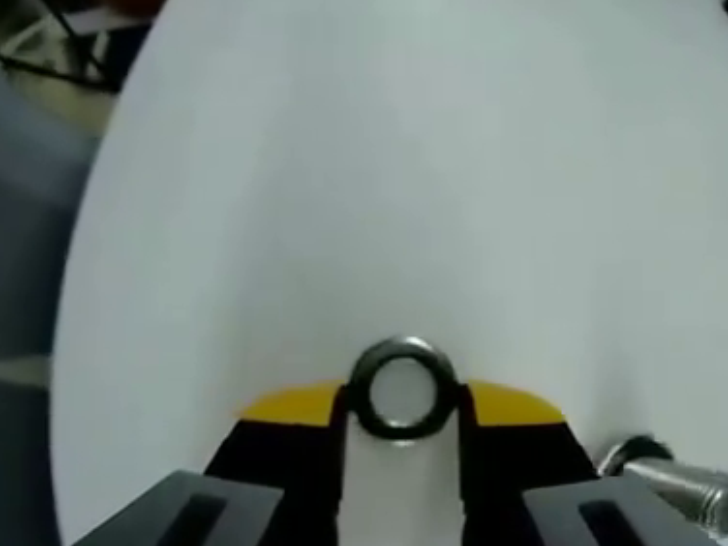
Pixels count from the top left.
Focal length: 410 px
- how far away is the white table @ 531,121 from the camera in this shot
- 16.2 centimeters
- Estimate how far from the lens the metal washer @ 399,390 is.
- 14.0 centimeters
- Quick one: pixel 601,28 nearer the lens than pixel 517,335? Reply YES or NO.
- NO
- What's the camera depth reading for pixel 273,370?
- 14.5 centimeters
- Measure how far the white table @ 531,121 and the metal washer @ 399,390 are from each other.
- 12.6 centimeters
